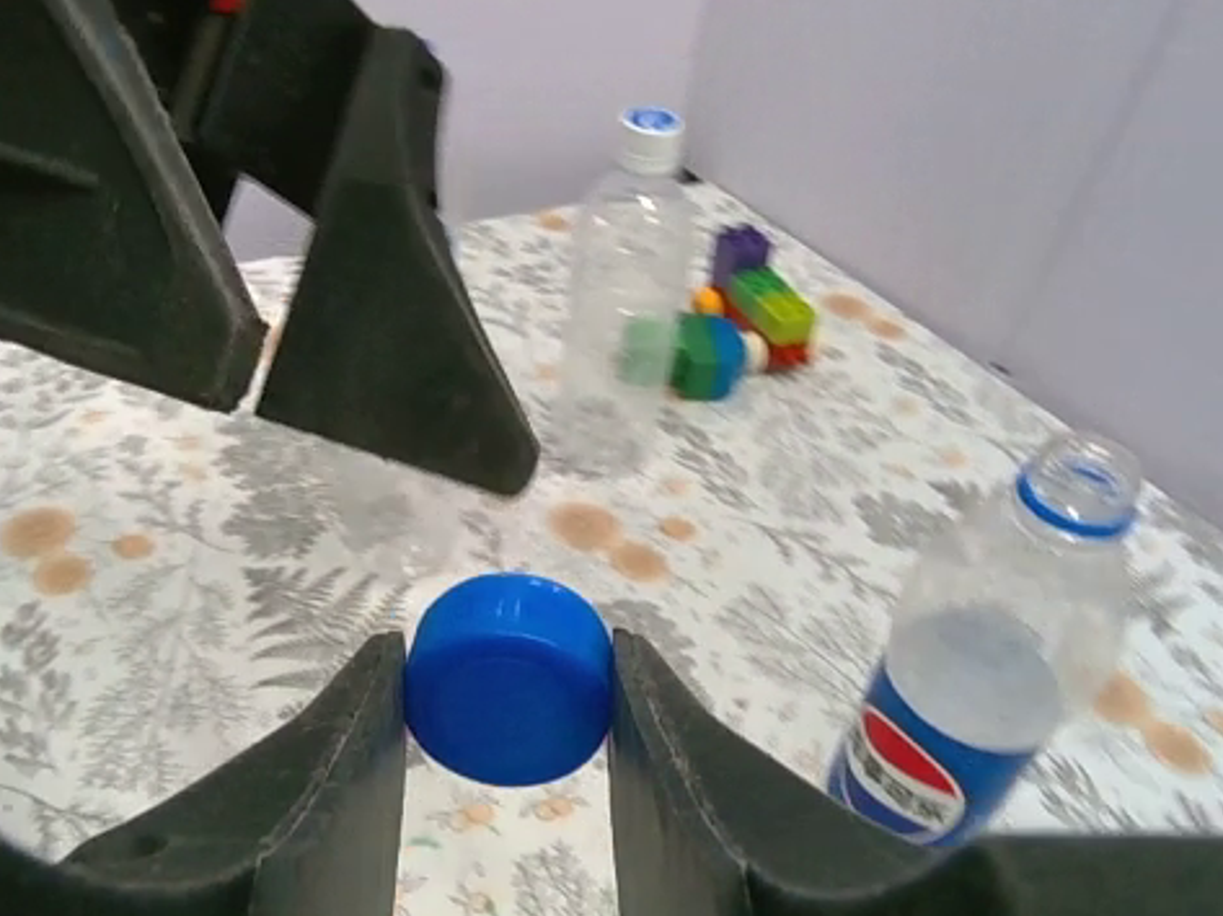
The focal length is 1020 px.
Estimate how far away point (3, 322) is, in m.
0.137
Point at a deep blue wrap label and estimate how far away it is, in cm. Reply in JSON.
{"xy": [914, 780], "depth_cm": 34.7}
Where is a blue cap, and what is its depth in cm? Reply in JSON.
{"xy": [510, 655], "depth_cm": 13.3}
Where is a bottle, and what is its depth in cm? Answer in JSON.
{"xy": [1004, 637], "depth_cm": 30.4}
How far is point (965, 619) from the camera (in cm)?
31.0
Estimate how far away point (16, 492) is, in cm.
57.9
